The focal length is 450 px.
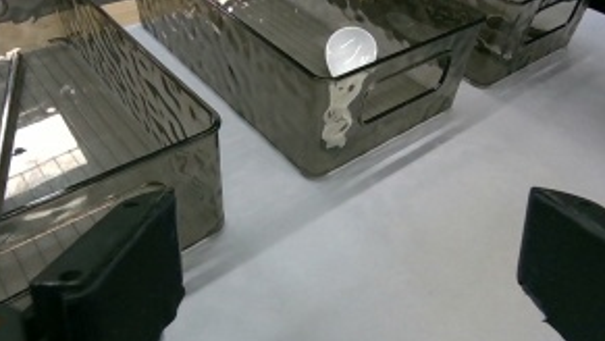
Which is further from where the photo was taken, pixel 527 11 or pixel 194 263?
pixel 527 11

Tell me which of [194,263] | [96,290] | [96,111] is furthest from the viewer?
[96,111]

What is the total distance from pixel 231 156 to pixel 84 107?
4.64 inches

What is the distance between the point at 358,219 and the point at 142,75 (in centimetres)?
15.3

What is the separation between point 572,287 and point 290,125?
215 millimetres

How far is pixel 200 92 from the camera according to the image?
0.35 m

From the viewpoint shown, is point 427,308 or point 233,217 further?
point 233,217

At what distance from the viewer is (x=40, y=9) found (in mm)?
366

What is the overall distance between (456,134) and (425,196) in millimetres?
75

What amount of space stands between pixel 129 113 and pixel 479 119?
0.861 ft

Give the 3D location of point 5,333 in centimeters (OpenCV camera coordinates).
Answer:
(-3.9, 2.1, 5.9)

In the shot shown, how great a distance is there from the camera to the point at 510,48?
1.199 ft

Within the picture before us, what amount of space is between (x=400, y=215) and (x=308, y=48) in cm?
19.8

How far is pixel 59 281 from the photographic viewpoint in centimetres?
6.3

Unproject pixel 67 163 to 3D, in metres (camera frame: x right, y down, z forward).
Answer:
(-0.147, -0.004, 0.287)

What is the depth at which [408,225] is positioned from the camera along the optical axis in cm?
27.0

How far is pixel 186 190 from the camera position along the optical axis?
0.22 metres

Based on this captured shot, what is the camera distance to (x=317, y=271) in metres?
0.24

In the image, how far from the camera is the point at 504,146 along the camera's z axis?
1.080ft

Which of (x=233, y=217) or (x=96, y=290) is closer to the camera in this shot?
(x=96, y=290)

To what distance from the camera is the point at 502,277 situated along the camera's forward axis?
246 mm

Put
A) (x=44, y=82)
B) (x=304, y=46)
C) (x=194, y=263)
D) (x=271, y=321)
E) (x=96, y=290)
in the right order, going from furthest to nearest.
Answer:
(x=304, y=46) > (x=44, y=82) > (x=194, y=263) > (x=271, y=321) > (x=96, y=290)

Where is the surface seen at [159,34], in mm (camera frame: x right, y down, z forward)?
(-123, -117, 395)
